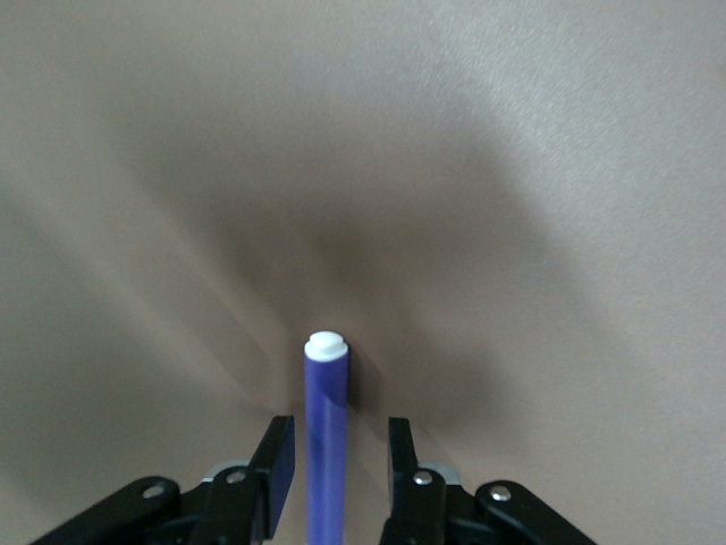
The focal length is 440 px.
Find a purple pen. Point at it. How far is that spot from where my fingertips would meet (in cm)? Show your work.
Where the fingertips would meet: pixel (338, 443), depth ≈ 16.4 cm
Purple pen: pixel (326, 349), depth ≈ 15.0 cm
Ahead = object depth − fingertip depth = 15.0 − 16.4 = -1.4 cm
Right of the fingertips ≈ -0.3 cm
Down from the fingertips ≈ -3.8 cm
Straight-line distance = √(ahead² + right² + down²) = √((-1.4)² + (-0.3)² + (-3.8)²) = 4.1 cm
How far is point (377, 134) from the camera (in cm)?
13.5
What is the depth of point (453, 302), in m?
0.147
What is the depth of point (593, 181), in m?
0.130
